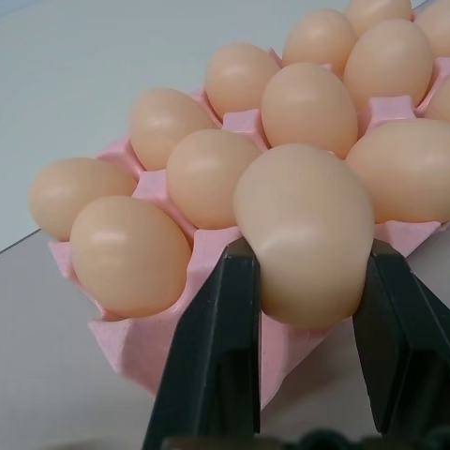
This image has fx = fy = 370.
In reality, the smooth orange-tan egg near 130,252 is four centimetres wide.
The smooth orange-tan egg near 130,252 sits twelve centimetres from the camera.
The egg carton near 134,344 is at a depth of twelve centimetres.
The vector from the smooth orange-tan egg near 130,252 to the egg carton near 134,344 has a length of three centimetres.
